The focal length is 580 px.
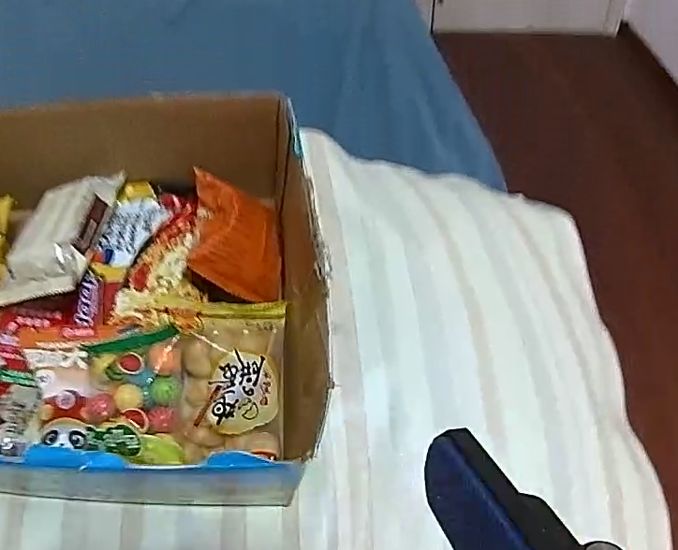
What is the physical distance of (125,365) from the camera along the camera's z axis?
0.34m

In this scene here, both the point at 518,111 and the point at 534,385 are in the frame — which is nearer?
the point at 534,385

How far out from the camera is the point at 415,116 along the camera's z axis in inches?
35.65

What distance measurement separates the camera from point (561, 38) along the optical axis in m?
2.08

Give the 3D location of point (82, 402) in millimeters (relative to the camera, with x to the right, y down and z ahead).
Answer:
(-161, 84, 337)

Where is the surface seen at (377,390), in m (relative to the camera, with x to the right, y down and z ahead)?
(0.029, 0.081, 0.404)

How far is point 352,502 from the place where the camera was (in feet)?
1.18

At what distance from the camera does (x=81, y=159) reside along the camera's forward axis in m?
0.43

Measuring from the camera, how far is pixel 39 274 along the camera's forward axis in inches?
14.65

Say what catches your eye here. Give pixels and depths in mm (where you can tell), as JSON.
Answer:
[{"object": "cardboard box", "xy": [312, 289]}, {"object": "striped blanket", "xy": [457, 308], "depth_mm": 449}]

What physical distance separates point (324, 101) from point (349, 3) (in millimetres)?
366

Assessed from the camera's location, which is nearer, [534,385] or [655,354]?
[534,385]

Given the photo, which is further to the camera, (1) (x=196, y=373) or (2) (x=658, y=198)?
(2) (x=658, y=198)

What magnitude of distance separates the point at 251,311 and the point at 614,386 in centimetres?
30.6

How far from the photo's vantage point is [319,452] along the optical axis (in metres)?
0.38

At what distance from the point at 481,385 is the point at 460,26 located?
1947 mm

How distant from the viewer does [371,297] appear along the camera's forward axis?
444 millimetres

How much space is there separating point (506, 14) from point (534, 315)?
76.07 inches
